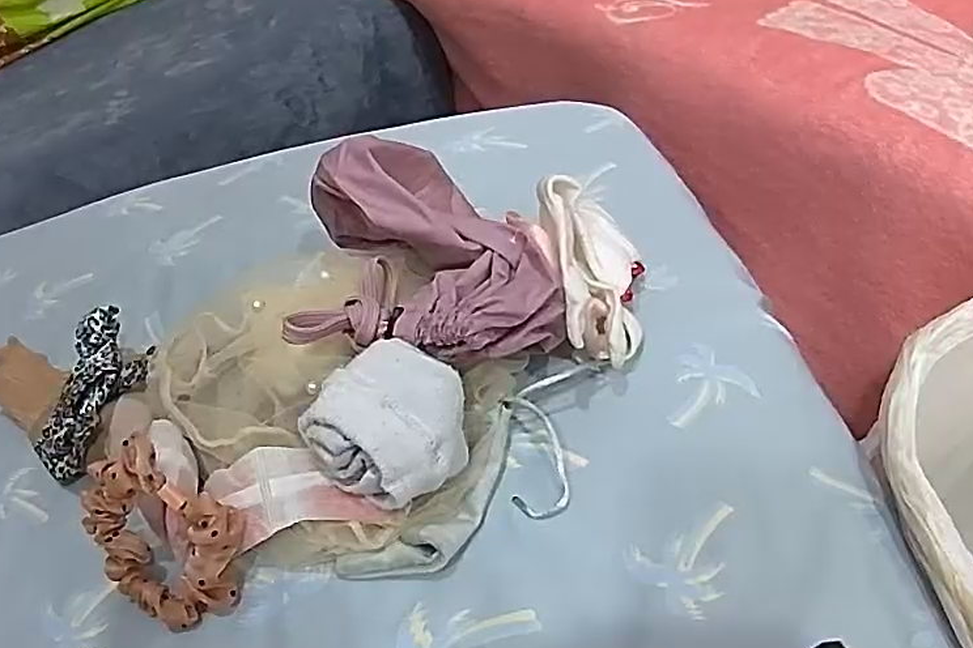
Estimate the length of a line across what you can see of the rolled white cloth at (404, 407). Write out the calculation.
Actual span ≈ 5.9 cm
Opposite edges: (349, 490), (437, 360)
Span in pixels = sqrt((437 - 349)^2 + (490 - 360)^2) = 157 px
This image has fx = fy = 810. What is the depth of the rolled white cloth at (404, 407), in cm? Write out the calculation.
Depth = focal length * actual span / span in pixels = 810 * 5.9 / 157 = 30.4 cm
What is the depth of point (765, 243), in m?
0.529
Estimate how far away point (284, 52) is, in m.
0.740
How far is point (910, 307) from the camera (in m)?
0.442
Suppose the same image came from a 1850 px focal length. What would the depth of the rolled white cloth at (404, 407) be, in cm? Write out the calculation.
Depth = focal length * actual span / span in pixels = 1850 * 5.9 / 157 = 69.5 cm
